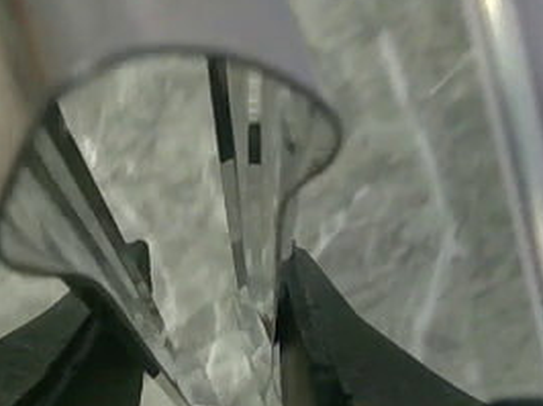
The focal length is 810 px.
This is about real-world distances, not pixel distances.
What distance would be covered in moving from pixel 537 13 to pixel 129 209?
203 millimetres

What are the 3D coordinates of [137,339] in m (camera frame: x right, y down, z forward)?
(-0.022, 0.022, 0.133)

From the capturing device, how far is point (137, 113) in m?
0.319

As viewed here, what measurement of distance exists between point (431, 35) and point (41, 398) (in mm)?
294

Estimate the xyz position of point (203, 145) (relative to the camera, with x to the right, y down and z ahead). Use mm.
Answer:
(-28, -23, 326)

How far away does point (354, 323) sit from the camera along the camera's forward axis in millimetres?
104

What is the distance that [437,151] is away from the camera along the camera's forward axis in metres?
0.349

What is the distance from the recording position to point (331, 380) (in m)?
0.086

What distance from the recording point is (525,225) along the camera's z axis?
0.362m

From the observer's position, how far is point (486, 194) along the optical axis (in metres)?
0.355

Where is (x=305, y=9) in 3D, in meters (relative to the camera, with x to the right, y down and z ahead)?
(0.014, -0.080, 0.330)

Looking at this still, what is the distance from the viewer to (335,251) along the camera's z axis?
341 mm

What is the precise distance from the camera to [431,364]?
0.355 m

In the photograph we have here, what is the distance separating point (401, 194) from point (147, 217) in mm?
108

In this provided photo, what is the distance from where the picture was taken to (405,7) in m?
0.341
